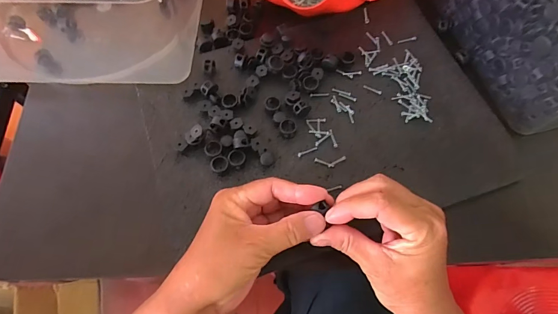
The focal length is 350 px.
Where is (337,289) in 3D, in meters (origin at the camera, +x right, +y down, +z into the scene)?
(0.067, 0.152, 0.401)

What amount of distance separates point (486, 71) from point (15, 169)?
0.50 meters

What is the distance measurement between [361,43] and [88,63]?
32.9 centimetres

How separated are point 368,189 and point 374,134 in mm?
104

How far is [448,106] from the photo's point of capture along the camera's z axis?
1.173ft

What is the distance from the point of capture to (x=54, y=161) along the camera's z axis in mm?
364

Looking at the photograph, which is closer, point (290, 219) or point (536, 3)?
point (290, 219)

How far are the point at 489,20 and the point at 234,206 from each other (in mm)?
299

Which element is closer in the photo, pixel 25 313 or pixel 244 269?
pixel 244 269

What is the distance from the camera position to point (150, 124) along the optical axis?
1.187 ft

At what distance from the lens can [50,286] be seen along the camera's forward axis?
0.49 m

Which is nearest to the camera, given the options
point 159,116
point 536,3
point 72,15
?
point 536,3

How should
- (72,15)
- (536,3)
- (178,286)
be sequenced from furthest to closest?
(72,15), (536,3), (178,286)

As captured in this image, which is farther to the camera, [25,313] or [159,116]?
[25,313]

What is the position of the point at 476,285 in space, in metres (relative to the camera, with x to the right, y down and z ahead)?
(0.313, 0.203, 0.555)

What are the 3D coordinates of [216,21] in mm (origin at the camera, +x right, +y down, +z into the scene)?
(-77, -165, 427)

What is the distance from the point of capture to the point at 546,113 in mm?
313

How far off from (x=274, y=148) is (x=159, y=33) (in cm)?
22.5

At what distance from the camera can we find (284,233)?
254 millimetres

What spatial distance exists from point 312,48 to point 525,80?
206 millimetres

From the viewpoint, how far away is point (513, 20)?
1.017 ft

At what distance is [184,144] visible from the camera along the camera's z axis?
34.3cm

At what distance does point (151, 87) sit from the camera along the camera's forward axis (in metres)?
0.38
